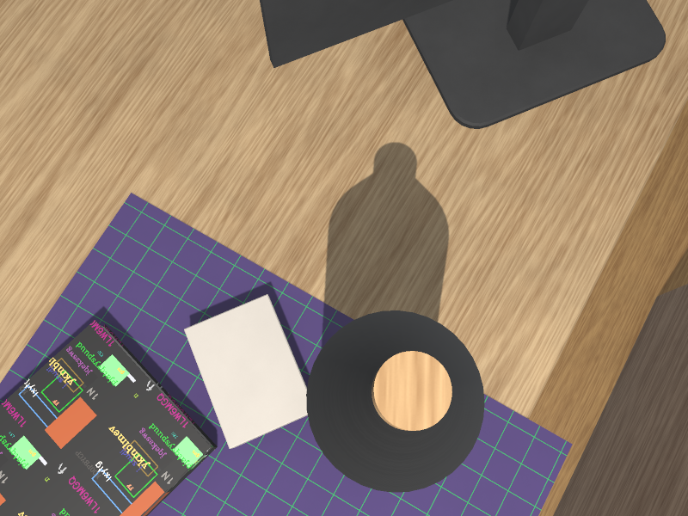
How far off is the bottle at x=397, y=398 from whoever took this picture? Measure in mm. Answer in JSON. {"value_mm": 262}
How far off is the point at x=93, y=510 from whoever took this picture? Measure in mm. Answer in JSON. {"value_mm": 519}
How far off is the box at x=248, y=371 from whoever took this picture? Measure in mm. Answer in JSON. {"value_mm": 544}
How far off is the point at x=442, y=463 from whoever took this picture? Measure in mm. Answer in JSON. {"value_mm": 317}
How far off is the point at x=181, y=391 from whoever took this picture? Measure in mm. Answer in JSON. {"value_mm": 566}
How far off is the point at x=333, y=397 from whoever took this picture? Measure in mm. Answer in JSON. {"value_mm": 314}
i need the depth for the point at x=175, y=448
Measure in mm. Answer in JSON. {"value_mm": 530}
